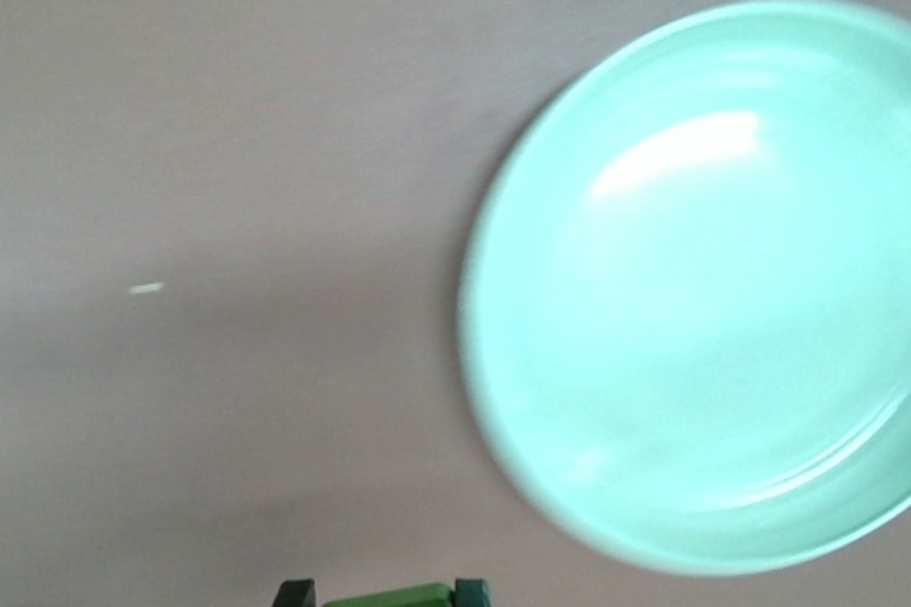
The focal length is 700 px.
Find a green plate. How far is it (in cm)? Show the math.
Location: (732, 291)
Edges: (731, 6), (731, 573)
Size in pixels = 573 − 6 = 567 px
Real size ≈ 19.9 cm
Depth = focal length × real size ÷ size in pixels = 700 × 19.9 ÷ 567 = 24.6 cm
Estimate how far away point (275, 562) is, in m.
0.283
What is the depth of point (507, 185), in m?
0.228
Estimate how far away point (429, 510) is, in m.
0.280
